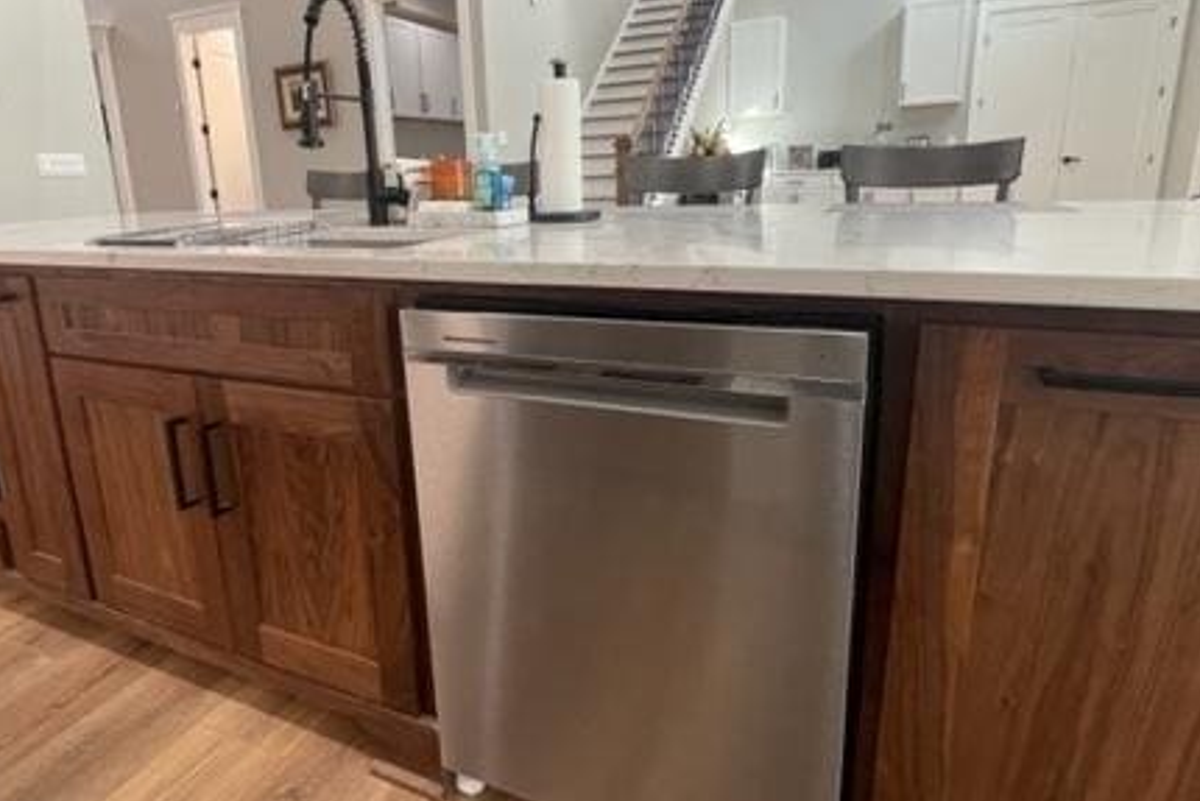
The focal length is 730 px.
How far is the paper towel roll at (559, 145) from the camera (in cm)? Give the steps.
Opposite edges: (558, 75), (560, 214)
Actual size ≈ 28.2 cm
Apparent size = √((560 - 558)² + (214 - 75)²) = 139 px
Distance from the camera = focal length · actual size / apparent size = 730 · 28.2 / 139 = 148.1 cm
